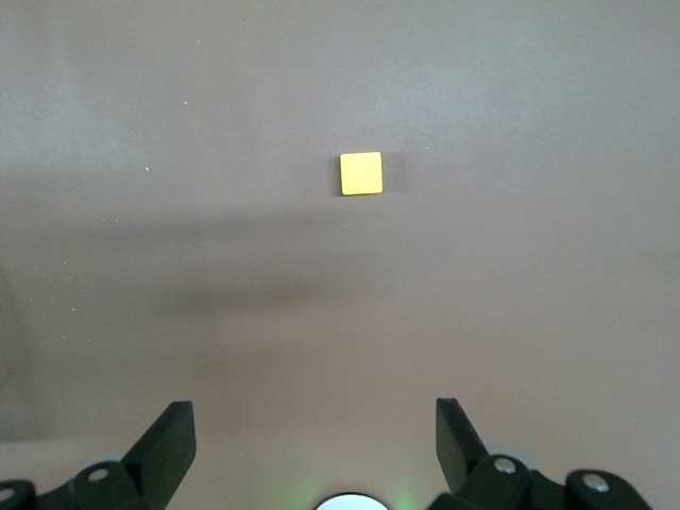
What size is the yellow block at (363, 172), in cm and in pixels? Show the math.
True size ~ 5.0 cm
Edges: (341, 174), (382, 172)
Size in pixels = sqrt((382 - 341)**2 + (174 - 172)**2) = 41 px
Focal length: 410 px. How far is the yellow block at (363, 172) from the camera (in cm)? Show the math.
Depth = focal length * true size / size in pixels = 410 * 5.0 / 41 = 50.0 cm
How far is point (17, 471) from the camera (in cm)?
68.1
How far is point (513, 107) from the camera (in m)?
0.521
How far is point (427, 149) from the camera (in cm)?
53.7
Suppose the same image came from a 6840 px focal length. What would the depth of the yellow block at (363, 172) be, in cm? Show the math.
Depth = focal length * true size / size in pixels = 6840 * 5.0 / 41 = 834.1 cm
